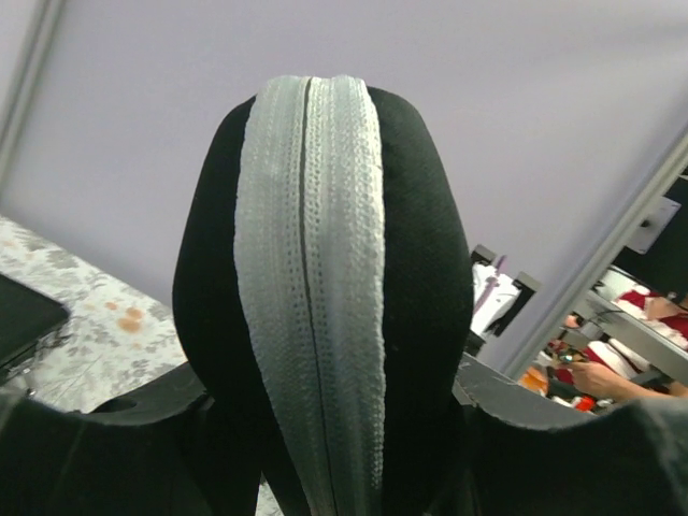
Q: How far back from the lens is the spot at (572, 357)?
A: 43.1 inches from the camera.
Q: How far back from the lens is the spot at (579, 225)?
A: 32.5 inches from the camera.
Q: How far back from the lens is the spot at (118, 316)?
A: 30.3 inches from the camera.
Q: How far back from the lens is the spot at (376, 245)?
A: 3.0 inches from the camera.
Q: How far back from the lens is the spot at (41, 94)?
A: 32.2 inches from the camera.
